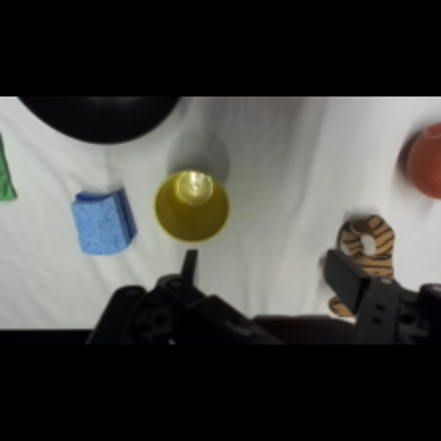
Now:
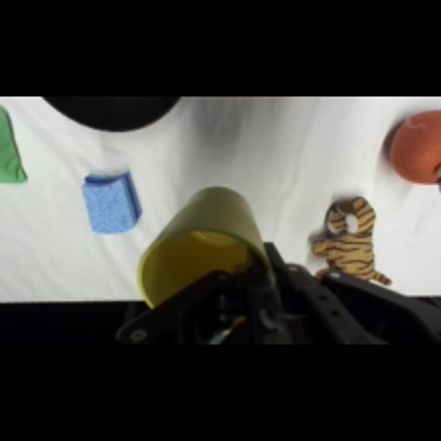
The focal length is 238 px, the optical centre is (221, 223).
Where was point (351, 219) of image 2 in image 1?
[367, 239]
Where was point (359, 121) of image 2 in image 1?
[371, 133]
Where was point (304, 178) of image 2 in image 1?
[312, 194]
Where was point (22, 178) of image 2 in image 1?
[11, 195]
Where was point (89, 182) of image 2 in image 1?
[80, 199]
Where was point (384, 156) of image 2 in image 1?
[401, 171]
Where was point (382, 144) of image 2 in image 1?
[398, 158]
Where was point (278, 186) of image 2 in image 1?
[284, 203]
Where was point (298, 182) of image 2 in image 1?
[306, 199]
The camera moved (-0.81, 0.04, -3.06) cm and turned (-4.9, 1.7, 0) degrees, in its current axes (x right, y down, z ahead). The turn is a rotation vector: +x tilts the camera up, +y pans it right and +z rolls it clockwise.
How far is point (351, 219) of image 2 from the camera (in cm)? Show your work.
In image 1: (367, 239)
Lens distortion: small
Corrected for the turn = (367, 239) rotated by (4.9, -1.7, 0) degrees = (357, 219)
Parallax in x = 357 − 351 = 6 px, too small to triangulate
Depth by eye ≈ 34.9 cm
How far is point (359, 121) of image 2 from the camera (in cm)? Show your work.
In image 1: (371, 133)
Lens distortion: small
Corrected for the turn = (371, 133) rotated by (4.9, -1.7, 0) degrees = (367, 111)
Parallax in y = 111 − 121 = -10 px
Pixels from centre = 111 − 223 = -112 px
Depth = (focal length × move down − pixels from centre × move ahead) / parallax = (238 × 0.04 − (-112) × (-3.06)) / (-10) = (9.52 − 342.72) / (-10) = -333.2 / (-10) = 33.3 cm
